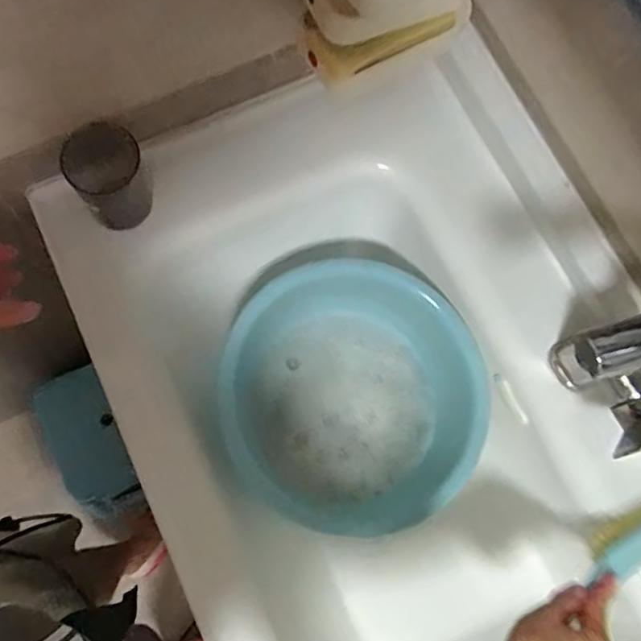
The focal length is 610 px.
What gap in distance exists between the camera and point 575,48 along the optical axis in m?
0.55

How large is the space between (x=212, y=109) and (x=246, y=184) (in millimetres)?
87

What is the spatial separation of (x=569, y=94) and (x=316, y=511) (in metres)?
0.47

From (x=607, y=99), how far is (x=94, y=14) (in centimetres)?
43.1

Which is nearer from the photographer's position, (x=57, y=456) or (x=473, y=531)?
(x=473, y=531)

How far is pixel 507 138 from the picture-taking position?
64.2 cm

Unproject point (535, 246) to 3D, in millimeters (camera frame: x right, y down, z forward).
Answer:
(221, -76, 667)

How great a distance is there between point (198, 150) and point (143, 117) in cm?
6.9

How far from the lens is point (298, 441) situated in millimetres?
681

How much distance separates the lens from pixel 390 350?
731mm

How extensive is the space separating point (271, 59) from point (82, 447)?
721mm

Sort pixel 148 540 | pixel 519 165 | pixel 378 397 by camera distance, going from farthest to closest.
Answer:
pixel 148 540
pixel 378 397
pixel 519 165

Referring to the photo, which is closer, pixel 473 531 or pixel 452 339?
pixel 452 339

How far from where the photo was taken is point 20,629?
0.36 meters

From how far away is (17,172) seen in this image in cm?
59.3

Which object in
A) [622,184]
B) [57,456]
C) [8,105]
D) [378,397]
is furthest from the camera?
[57,456]

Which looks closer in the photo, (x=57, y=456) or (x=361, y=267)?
(x=361, y=267)

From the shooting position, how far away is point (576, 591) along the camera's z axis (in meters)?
0.53

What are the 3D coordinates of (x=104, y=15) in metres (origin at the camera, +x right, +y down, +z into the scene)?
(-0.172, -0.240, 0.477)

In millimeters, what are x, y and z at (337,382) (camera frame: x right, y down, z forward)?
(17, 72, 704)

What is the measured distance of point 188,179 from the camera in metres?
0.67

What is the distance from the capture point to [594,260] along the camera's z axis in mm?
634

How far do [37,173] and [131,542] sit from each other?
843mm
